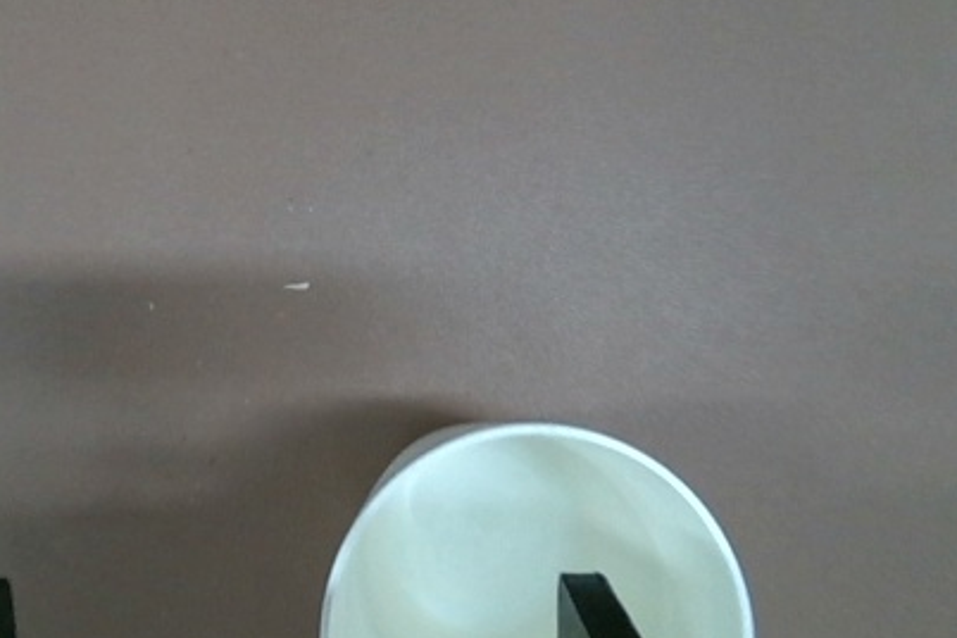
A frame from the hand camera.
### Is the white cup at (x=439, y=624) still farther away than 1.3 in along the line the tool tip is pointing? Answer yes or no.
Yes

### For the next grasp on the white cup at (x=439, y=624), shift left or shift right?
right

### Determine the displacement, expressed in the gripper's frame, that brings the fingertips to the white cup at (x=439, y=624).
1.4 in to the right, 1.6 in down, 2.4 in forward

